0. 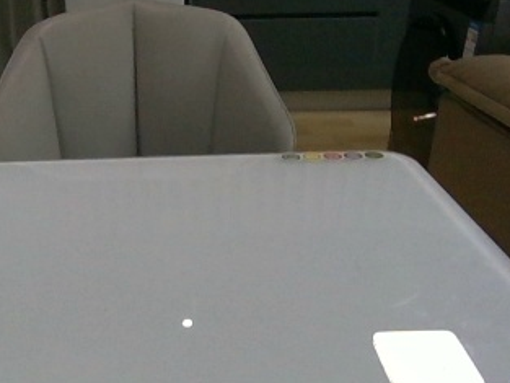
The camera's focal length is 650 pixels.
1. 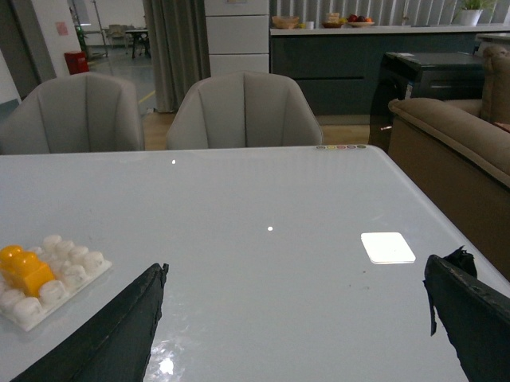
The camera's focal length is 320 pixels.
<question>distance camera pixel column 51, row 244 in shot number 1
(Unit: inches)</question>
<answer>19.4</answer>
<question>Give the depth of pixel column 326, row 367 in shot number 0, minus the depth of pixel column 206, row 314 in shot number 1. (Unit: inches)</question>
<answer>4.3</answer>
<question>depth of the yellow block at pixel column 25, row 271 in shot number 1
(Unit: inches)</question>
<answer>15.7</answer>
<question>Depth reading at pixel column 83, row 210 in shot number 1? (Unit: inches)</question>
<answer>24.6</answer>
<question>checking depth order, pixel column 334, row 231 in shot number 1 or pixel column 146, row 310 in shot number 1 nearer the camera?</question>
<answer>pixel column 146, row 310 in shot number 1</answer>
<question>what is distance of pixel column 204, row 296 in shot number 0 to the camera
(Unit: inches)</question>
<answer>23.5</answer>
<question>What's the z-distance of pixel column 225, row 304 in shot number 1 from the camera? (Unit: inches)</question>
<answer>16.5</answer>
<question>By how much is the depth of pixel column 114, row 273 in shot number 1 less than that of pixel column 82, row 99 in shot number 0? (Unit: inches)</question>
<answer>20.4</answer>
